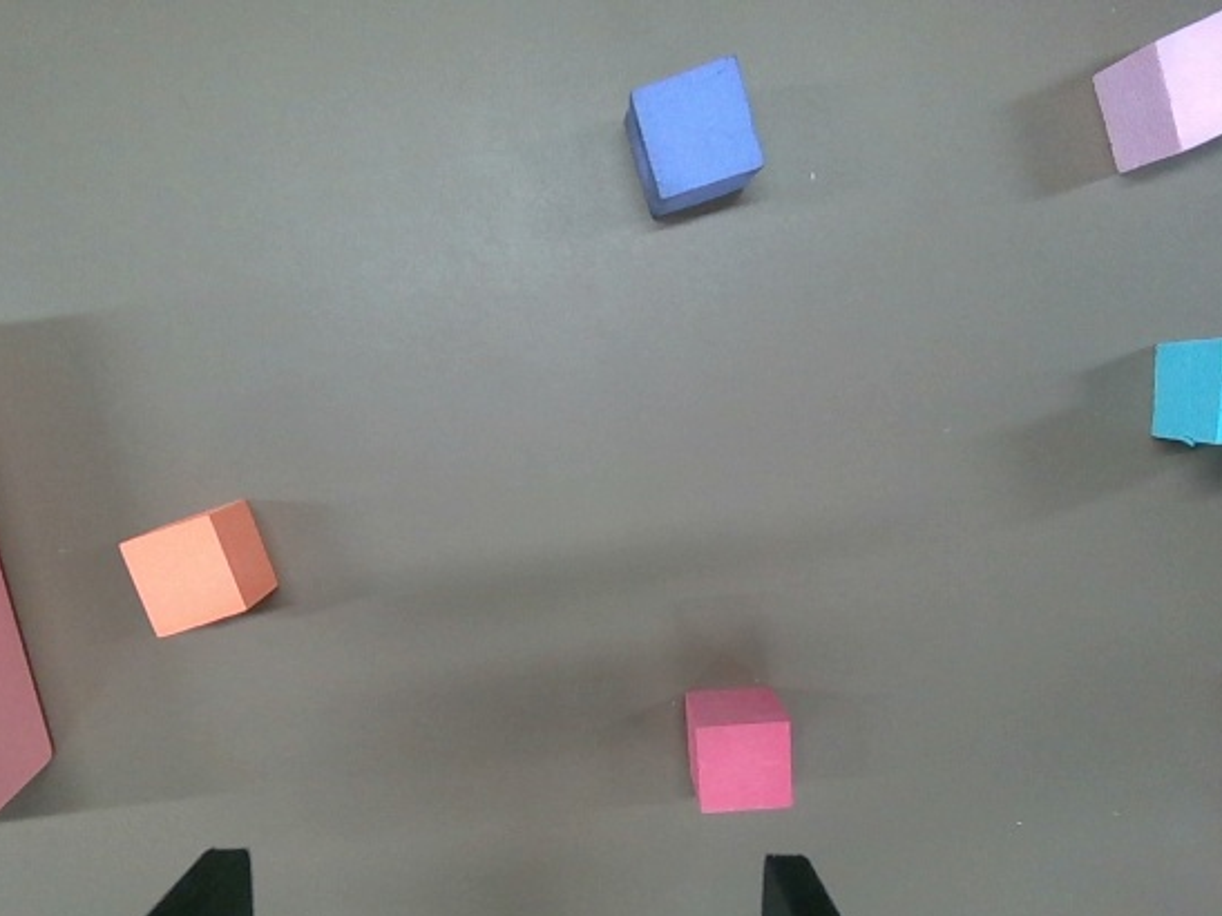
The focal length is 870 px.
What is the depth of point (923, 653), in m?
0.582
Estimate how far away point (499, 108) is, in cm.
51.6
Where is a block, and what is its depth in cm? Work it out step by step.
Location: (695, 144)
Endpoints: (674, 76), (714, 197)
Size in the image = √((714 - 674)² + (197 - 76)²) = 127 px
True size ≈ 6.5 cm
Distance from the camera = focal length × true size / size in the image = 870 × 6.5 / 127 = 44.5 cm
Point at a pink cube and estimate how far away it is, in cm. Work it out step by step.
Location: (740, 727)
Endpoints: (736, 690), (743, 810)
Size in the image = √((743 - 736)² + (810 - 690)²) = 120 px
True size ≈ 7.7 cm
Distance from the camera = focal length × true size / size in the image = 870 × 7.7 / 120 = 55.8 cm
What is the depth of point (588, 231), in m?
0.530
